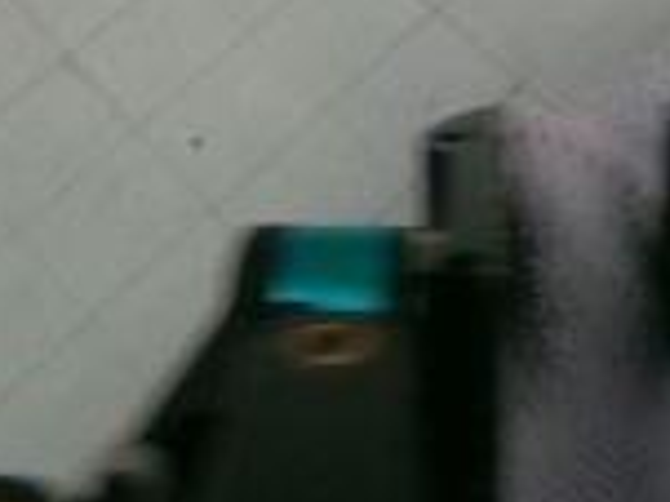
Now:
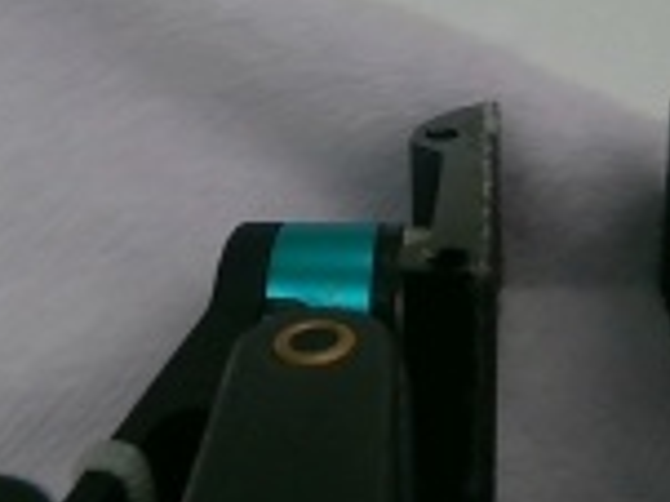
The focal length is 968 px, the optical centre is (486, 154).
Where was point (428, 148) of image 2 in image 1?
on the gripper
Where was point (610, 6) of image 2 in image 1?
out of view
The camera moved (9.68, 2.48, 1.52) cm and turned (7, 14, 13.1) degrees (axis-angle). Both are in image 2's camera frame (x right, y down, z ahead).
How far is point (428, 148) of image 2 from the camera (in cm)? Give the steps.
In image 1: it moves with the camera, so can't triangulate
Depth: about 9.3 cm
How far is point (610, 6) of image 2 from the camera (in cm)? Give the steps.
In image 1: out of view, so can't triangulate
Depth: about 14.7 cm
